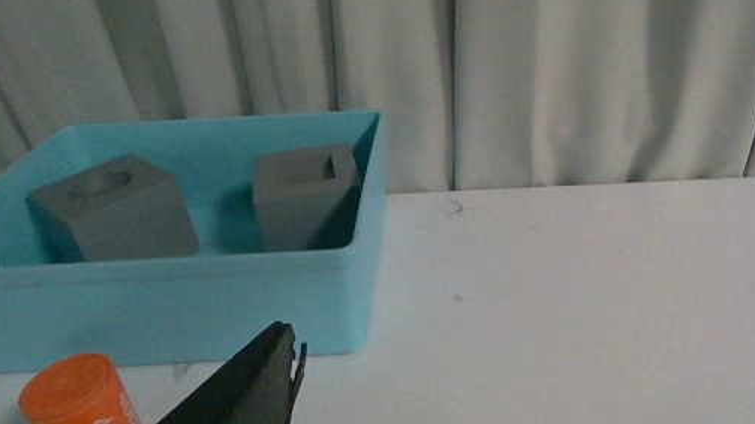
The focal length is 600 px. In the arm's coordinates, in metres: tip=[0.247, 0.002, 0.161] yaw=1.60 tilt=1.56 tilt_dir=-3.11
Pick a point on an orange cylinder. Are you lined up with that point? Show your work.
Orange cylinder: at (75, 403)
Going straight down, the gripper lands: below the picture
Offset right in the picture ≈ -0.226 m
Offset up in the picture ≈ 0.140 m
Picture right, in the arm's axes = (cos(yaw), sin(yaw)) = (cos(1.60), sin(1.60)) = (-0.029, 1.000)
Picture up, in the arm's axes = (-sin(yaw), cos(yaw)) = (-1.000, -0.029)
Move = offset right * picture right + offset up * picture up = -0.226 * (-0.029, 1.000) + 0.140 * (-1.000, -0.029) = (-0.133, -0.230) m
Target = tip + move = (0.247, 0.002) + (-0.133, -0.230) = (0.114, -0.228) m
Distance to move = sqrt((-0.133)^2 + (-0.230)^2) = 0.266 m
Lined up (within 0.02 m)? 0.266 >= 0.02, so no
